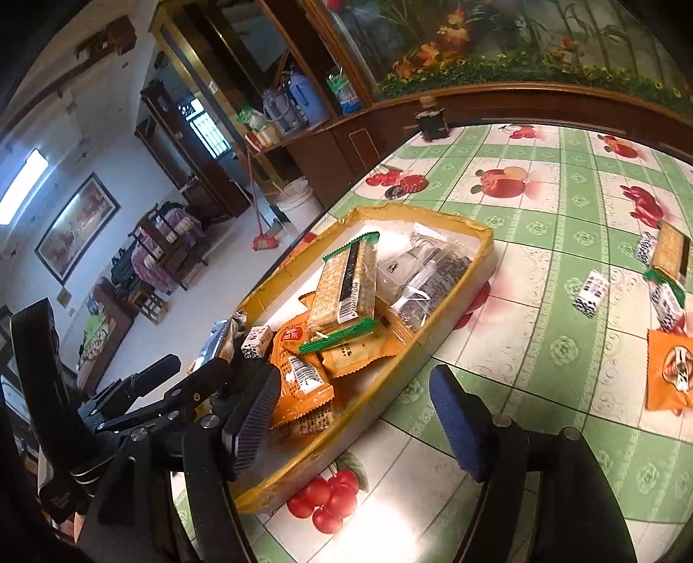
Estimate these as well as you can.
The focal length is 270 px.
**Question:** How far into the scene is the point at (182, 417), counting from the camera in cm? Format: JSON
**Answer:** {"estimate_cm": 10.0}

**Question:** How far off is the point at (175, 239) from the point at (384, 472) in cm? Format: JSON
**Answer:** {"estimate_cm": 319.7}

**Question:** Is the point at (175, 239) further away from the camera than the point at (379, 137)? Format: JSON
**Answer:** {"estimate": true}

**Question:** From the viewpoint of this shot, is the point at (384, 472) under 10 cm away? Format: JSON
**Answer:** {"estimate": false}

**Question:** What's the depth of the point at (385, 457) in this frame in cm? Format: JSON
**Answer:** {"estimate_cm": 15.7}

**Question:** Of the point at (311, 493) and the point at (568, 179), which sits deeper in the scene? Format: JSON
**Answer:** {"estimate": "point at (568, 179)"}

